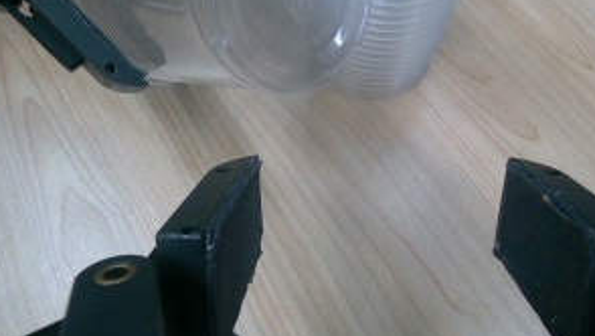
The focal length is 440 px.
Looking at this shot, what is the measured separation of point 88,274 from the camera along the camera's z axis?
6.8cm

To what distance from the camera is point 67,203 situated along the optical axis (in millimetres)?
221

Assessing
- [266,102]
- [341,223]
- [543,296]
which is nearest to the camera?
[543,296]

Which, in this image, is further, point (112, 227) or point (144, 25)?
point (112, 227)

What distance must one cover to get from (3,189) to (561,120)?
292mm

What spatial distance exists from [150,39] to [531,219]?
108 mm

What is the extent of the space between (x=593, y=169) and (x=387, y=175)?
0.368 ft

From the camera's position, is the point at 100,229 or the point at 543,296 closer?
the point at 543,296

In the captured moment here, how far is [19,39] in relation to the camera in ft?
0.852

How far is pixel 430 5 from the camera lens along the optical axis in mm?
180

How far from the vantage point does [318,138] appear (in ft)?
0.758

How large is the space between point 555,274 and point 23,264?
8.58 inches

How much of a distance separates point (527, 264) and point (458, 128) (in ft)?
0.511

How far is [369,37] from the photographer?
0.197m

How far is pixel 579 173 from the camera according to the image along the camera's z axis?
22.0 centimetres

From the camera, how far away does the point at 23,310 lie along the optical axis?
0.661 feet

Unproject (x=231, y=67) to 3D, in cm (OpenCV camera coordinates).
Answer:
(-1.5, -2.3, 10.2)

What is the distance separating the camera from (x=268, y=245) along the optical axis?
209 mm

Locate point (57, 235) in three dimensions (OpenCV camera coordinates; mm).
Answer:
(-111, 32, 215)

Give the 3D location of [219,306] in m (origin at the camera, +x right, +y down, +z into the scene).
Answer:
(-0.012, 0.023, 0.073)

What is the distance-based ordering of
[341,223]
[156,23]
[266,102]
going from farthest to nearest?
[266,102], [341,223], [156,23]

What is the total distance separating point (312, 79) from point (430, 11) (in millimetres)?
99

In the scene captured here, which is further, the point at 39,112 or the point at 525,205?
the point at 39,112
